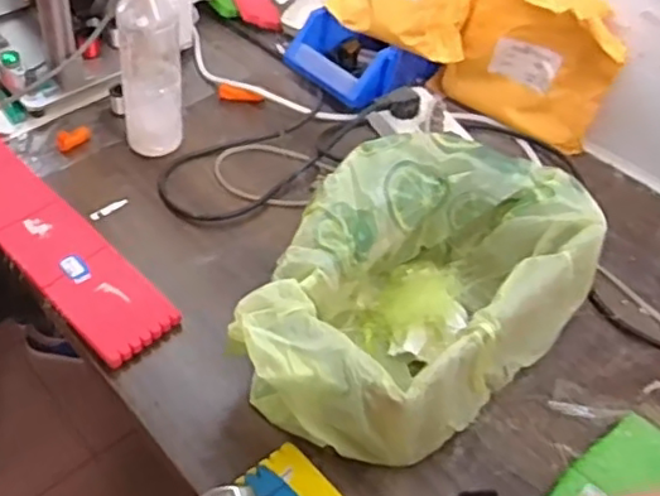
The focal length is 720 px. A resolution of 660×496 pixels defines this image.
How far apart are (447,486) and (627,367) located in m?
0.202

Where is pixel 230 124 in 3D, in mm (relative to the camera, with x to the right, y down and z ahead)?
(-120, -145, 826)

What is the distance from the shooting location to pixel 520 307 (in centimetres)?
58.5

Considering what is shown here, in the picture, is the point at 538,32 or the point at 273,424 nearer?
the point at 273,424

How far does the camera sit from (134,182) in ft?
2.446

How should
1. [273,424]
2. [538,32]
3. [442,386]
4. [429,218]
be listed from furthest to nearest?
[538,32]
[429,218]
[273,424]
[442,386]

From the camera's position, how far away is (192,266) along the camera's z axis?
2.244 ft

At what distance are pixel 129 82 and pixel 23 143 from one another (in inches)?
6.11

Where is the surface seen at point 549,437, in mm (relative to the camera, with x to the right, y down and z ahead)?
(167, 150, 619)

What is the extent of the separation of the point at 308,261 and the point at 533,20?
0.384 m

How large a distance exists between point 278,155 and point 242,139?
0.149 feet

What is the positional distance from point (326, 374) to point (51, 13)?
507 millimetres

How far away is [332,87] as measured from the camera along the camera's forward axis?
0.834 metres

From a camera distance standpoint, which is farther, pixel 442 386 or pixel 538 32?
pixel 538 32

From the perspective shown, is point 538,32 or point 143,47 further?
point 538,32

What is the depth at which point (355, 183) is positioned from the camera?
0.615 m

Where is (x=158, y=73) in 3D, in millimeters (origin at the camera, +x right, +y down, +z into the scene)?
(-182, -183, 727)

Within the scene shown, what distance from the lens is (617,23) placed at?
76.6 centimetres

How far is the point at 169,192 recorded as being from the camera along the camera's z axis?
742 millimetres

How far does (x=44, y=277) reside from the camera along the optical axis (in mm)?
632

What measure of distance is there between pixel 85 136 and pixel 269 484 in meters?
0.452

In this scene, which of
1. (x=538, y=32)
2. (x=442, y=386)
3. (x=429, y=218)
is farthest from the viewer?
(x=538, y=32)

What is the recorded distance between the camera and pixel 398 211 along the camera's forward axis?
1.991 feet
